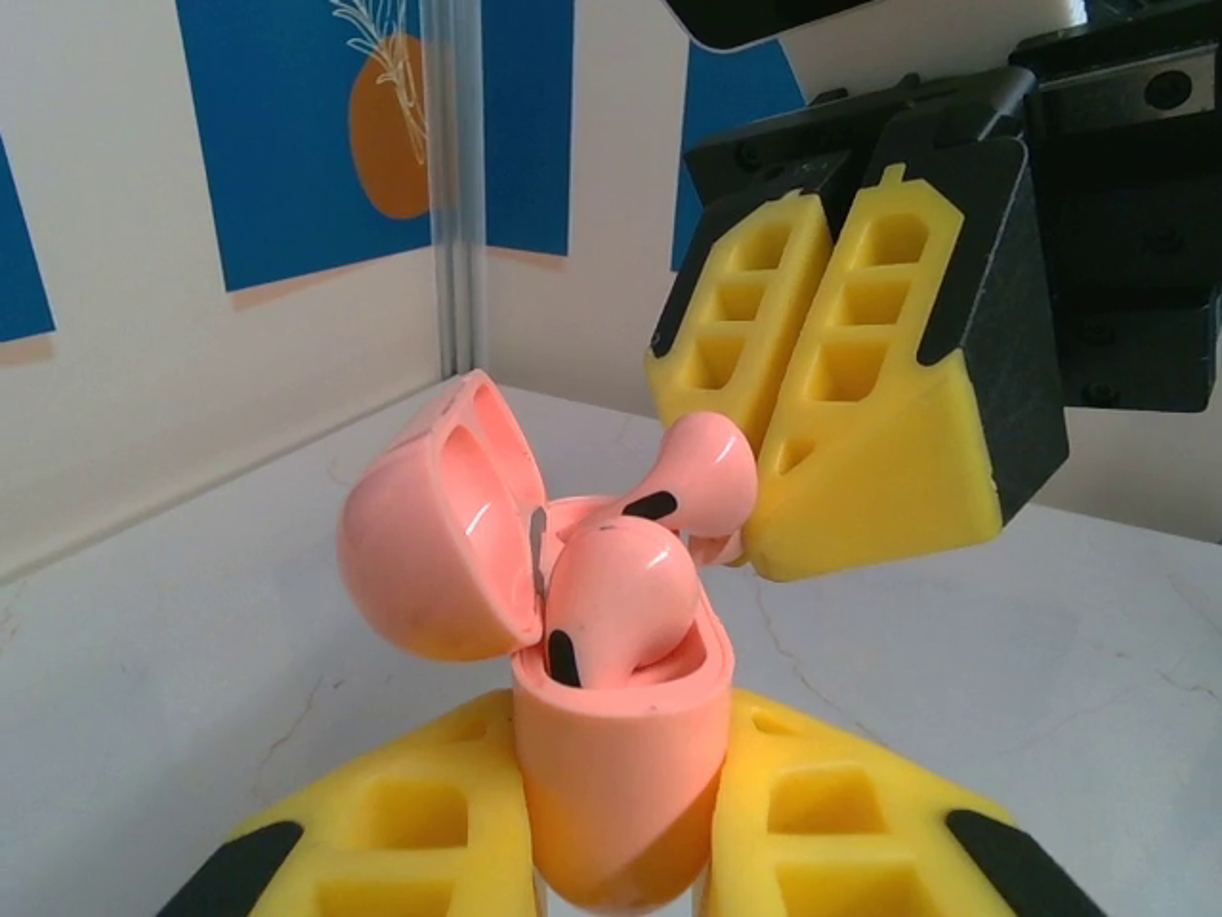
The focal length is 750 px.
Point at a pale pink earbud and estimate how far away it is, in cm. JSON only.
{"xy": [625, 583], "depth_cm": 6.8}
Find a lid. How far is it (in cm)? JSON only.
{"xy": [440, 539], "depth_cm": 6.0}
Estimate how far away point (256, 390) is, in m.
0.612
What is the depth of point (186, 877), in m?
0.279
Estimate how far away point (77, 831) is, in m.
0.294
